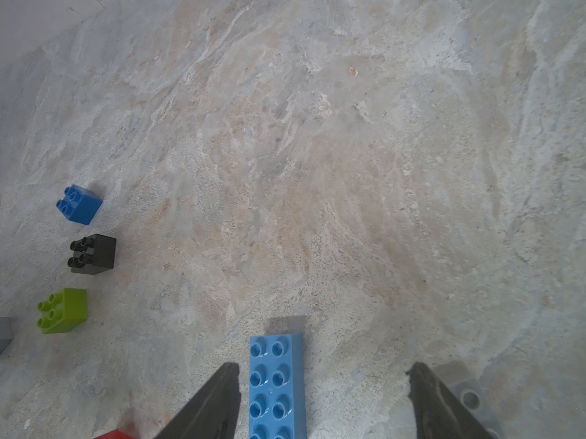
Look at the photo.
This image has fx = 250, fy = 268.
[request] Does the blue brick located at (x=277, y=397) appear on the left or right relative to the tool tip?
[reply] left
[request] Please estimate how far the blue brick located at (x=277, y=397) lies ahead of the gripper tips along its pointing axis. Give it in cm.
[reply] 3 cm
[request] what sideways move puts the gripper in line with the lime green brick located at (x=65, y=311) in cm?
[reply] 25 cm to the left
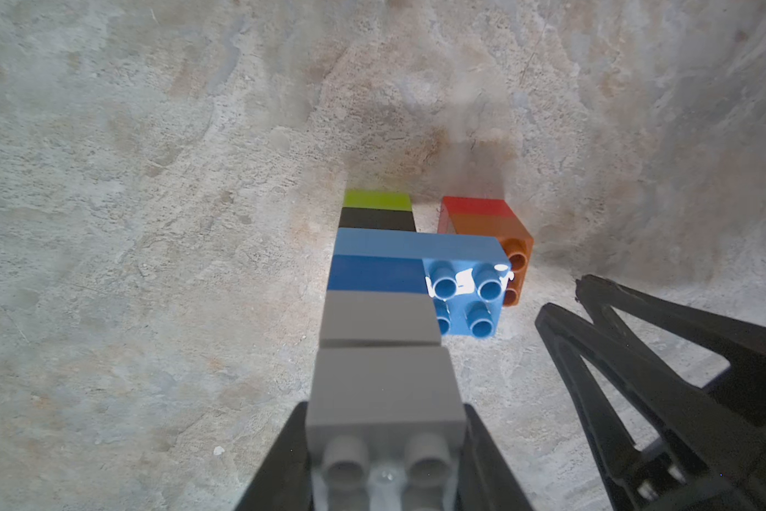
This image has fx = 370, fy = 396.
[request] Please estimate how far the blue brick located at (x=369, y=280) lies ahead of the gripper tips along its pointing axis. Give it in cm.
[reply] 3 cm
